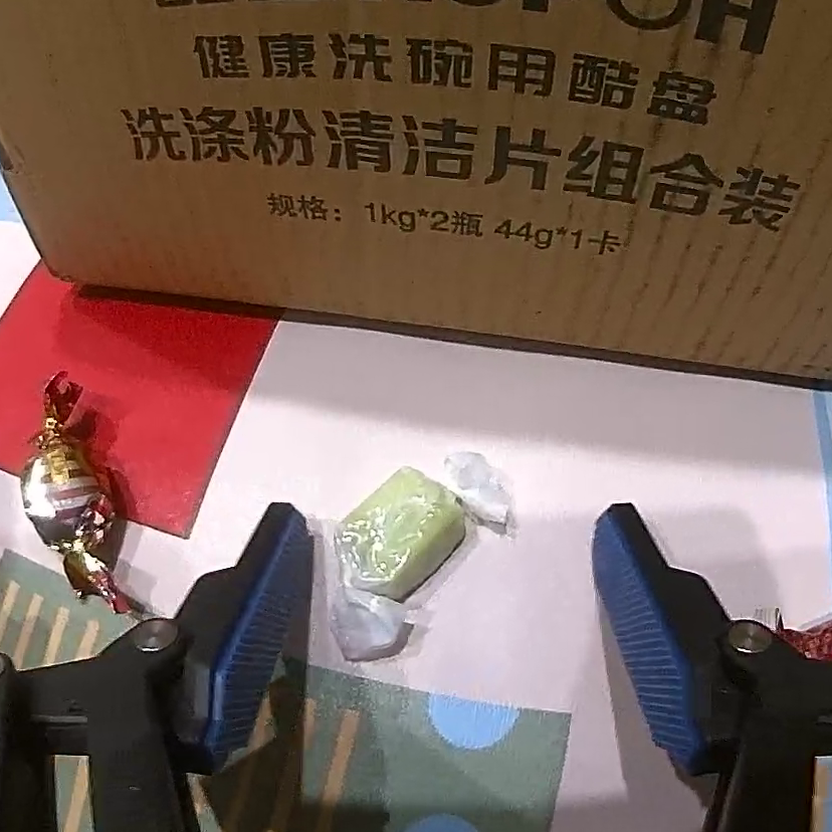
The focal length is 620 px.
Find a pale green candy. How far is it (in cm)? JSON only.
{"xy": [404, 529], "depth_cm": 11.6}
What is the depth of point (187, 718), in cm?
6.3
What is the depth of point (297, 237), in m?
0.132
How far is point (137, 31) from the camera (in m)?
0.094
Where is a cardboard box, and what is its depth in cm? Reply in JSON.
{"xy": [617, 3], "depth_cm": 8.1}
